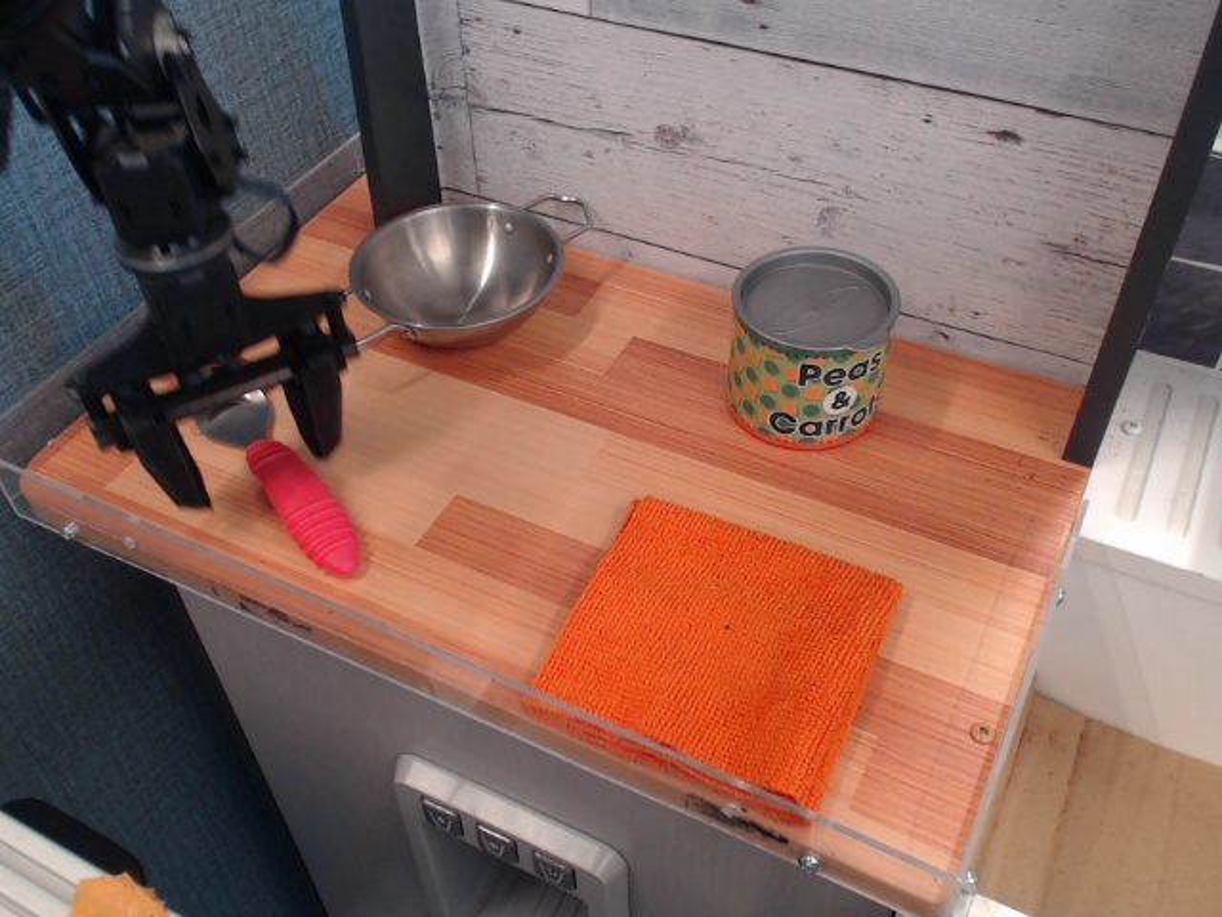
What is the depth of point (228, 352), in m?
0.420
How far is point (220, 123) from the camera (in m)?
0.387
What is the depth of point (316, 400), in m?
0.451
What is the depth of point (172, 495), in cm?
44.2
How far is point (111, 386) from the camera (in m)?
0.409
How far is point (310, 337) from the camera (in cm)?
44.3
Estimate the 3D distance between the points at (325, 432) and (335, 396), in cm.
1.8
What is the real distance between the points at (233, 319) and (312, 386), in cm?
4.3
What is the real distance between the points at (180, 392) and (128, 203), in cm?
8.2
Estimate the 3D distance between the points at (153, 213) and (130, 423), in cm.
8.1
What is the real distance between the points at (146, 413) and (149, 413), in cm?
0.1
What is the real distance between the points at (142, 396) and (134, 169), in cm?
8.9
